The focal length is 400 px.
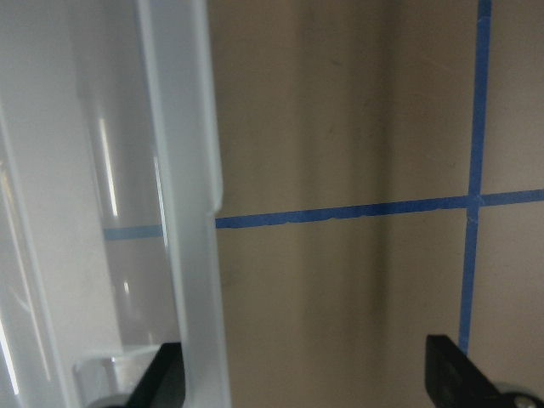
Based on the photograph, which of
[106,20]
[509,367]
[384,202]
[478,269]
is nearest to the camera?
[106,20]

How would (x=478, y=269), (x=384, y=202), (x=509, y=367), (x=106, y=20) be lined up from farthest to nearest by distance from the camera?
(x=509, y=367), (x=478, y=269), (x=384, y=202), (x=106, y=20)

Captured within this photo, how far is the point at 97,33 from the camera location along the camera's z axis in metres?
0.272

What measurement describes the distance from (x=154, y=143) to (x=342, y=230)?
0.531 ft

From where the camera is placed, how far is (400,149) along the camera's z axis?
30.7cm

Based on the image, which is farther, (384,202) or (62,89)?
(384,202)

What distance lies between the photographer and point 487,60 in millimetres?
292

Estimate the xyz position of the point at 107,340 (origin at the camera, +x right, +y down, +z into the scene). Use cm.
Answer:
(-14.1, 11.6, 33.5)

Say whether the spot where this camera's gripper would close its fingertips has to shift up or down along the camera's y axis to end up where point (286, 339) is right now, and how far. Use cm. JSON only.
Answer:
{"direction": "down", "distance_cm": 6.2}

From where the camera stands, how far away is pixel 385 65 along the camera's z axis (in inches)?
11.38

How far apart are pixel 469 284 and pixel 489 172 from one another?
0.099 m

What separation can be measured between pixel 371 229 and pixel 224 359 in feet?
0.563

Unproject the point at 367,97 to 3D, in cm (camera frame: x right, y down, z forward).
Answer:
(7.0, -8.0, 29.5)

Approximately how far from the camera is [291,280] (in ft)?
1.089

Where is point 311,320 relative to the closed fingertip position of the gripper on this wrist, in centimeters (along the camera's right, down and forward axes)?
(2.1, 4.3, 18.4)

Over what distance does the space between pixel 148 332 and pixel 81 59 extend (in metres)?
0.222

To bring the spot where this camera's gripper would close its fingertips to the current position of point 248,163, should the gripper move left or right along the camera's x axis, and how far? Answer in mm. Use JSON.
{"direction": "left", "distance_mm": 31}

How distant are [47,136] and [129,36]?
9.5cm

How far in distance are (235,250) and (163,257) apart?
5.8cm

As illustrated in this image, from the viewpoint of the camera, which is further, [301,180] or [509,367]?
[509,367]

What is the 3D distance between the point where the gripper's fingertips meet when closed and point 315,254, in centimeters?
16.9

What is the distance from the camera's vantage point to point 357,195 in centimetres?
31.5

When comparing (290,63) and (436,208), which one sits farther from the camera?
(436,208)

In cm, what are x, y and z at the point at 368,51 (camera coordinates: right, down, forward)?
(6.8, -11.0, 28.6)

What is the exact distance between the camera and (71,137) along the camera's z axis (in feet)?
0.950

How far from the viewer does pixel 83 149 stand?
29.3 centimetres

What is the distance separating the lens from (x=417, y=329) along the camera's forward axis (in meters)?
0.352
